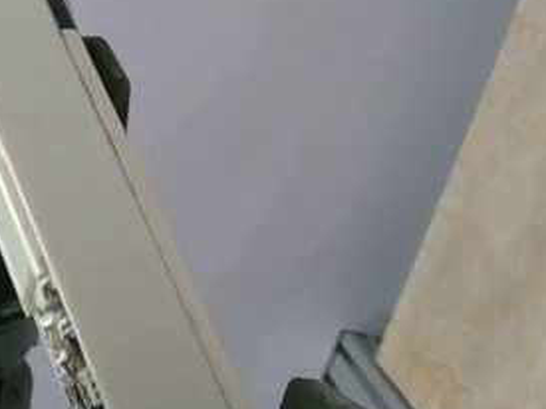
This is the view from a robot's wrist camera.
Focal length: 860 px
Query: What's the distance from my viewpoint to pixel (0, 112), in inches?
Result: Estimated at 5.4 inches.
Query: So how far away from us is pixel (411, 390) in this picture, in inches?
Result: Depth: 24.9 inches.
Query: Which is farther away in this picture, pixel (388, 30) or pixel (20, 263)?
Result: That would be pixel (388, 30).
Query: What's the depth to pixel (541, 124), in inches?
Result: Around 22.6 inches.
Query: Which one's nearer, pixel (28, 211) or pixel (477, 221)?
Result: I'd say pixel (28, 211).
